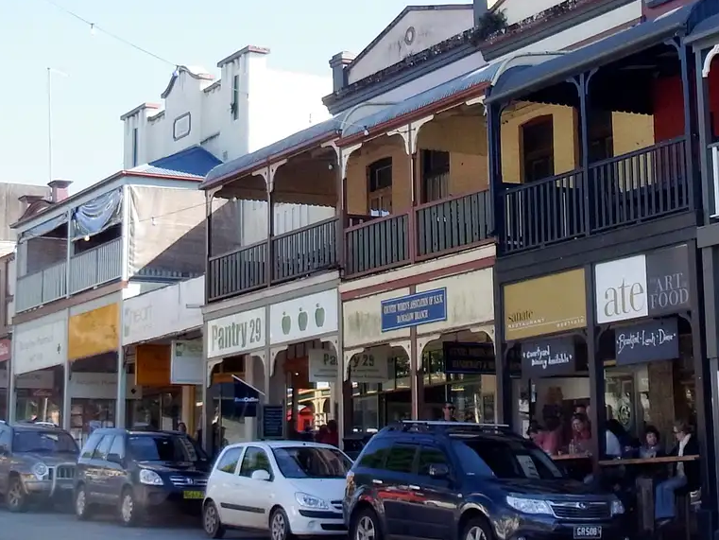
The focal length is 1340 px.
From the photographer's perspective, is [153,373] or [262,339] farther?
[153,373]

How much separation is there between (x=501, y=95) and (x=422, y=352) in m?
4.76

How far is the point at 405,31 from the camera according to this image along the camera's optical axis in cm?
2750

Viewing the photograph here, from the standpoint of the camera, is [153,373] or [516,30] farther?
[153,373]

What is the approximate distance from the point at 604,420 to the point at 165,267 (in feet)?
54.5

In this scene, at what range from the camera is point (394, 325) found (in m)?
22.5

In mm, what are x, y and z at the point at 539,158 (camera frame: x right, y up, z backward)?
(3180, 1965, -23598)

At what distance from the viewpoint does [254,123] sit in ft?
111

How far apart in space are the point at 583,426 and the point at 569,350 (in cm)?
109

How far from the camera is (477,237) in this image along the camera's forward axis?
69.3 feet

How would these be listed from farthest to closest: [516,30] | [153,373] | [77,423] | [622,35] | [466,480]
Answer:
[77,423]
[153,373]
[516,30]
[622,35]
[466,480]

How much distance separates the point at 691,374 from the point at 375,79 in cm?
1042

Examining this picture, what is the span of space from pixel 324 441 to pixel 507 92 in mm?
8140

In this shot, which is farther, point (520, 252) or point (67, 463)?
point (67, 463)

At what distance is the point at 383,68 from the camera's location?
91.9 ft

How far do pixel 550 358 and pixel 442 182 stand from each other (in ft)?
23.6

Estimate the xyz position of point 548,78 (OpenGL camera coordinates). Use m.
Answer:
(2.74, 2.79, -19.44)

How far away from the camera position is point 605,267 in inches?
727

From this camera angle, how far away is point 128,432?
23131 mm

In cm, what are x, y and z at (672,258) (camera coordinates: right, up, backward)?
(402, 15, -1723)

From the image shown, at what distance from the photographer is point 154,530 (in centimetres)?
2164

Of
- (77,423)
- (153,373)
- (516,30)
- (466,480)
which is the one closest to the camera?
(466,480)

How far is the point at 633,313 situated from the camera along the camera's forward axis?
1780cm
